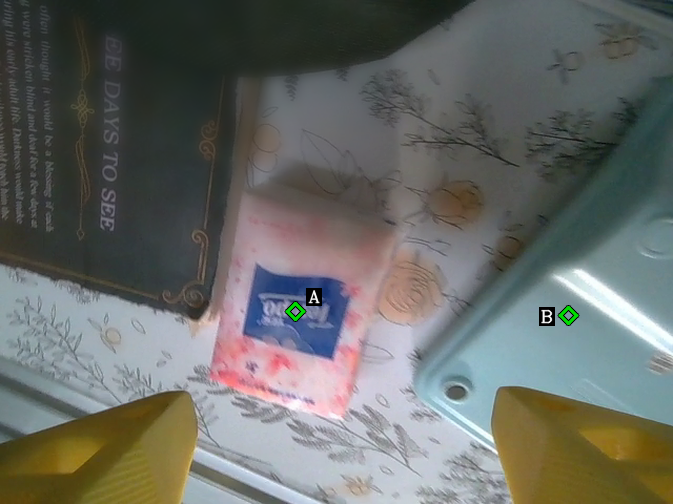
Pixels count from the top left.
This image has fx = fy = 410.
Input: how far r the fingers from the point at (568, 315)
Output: 0.083 m
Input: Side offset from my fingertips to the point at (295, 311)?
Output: 0.016 m to the left
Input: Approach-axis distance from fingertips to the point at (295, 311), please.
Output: 0.046 m
